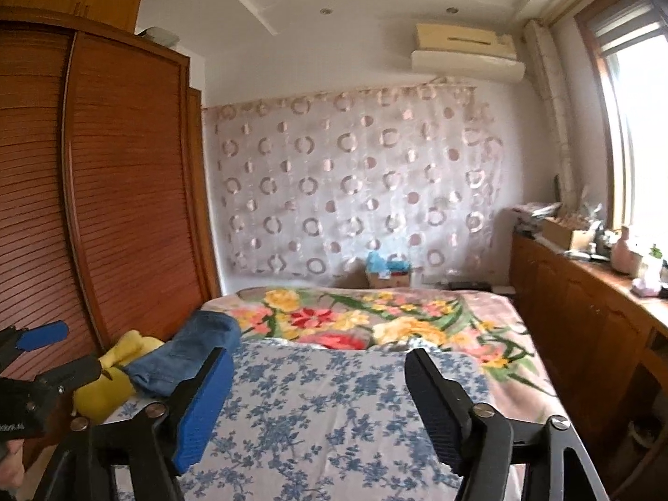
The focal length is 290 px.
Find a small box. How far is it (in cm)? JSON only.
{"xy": [400, 279], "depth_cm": 201.0}
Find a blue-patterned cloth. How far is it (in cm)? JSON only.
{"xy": [320, 467], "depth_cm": 34.9}
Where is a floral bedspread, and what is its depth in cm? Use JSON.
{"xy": [478, 324], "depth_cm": 118.8}
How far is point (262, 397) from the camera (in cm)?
49.1
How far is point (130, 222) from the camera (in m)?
0.924
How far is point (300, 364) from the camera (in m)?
0.577
